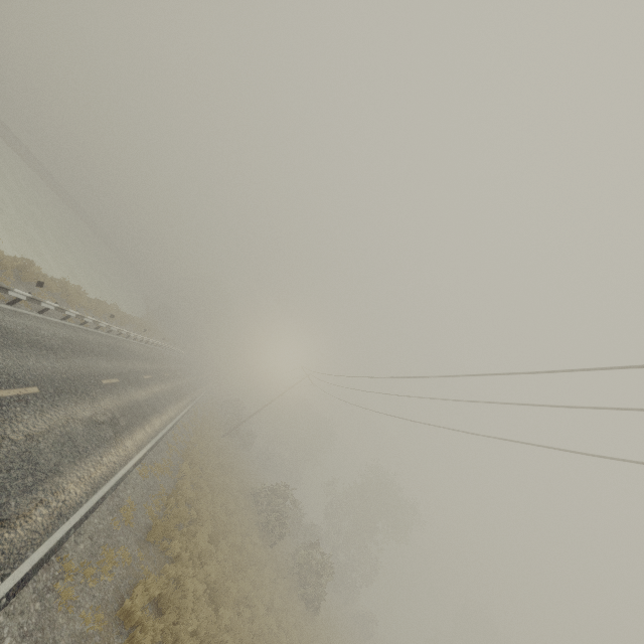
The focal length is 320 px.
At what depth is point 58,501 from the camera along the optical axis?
7.70 m

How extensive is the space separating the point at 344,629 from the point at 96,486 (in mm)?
29603

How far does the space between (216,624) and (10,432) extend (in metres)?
8.13

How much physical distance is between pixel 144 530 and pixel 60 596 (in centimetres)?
438

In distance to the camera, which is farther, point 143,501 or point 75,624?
point 143,501

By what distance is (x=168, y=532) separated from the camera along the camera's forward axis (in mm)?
10984

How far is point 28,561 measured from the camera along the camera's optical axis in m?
6.08

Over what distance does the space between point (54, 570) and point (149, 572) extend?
346 centimetres

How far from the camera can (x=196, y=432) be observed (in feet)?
82.3

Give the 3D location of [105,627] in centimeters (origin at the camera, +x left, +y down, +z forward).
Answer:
(462, 651, 687)

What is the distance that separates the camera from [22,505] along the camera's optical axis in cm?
669

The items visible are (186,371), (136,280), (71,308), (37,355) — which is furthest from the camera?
(136,280)

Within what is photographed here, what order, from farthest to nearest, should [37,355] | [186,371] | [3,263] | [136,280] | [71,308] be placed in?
1. [136,280]
2. [186,371]
3. [71,308]
4. [3,263]
5. [37,355]

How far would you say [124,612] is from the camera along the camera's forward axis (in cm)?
740

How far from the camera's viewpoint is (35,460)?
308 inches

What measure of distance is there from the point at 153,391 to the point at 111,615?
15.9 m

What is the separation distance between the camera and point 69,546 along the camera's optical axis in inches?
289

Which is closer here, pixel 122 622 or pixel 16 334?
pixel 122 622

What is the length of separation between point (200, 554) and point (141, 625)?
17.8 feet

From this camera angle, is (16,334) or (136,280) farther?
(136,280)
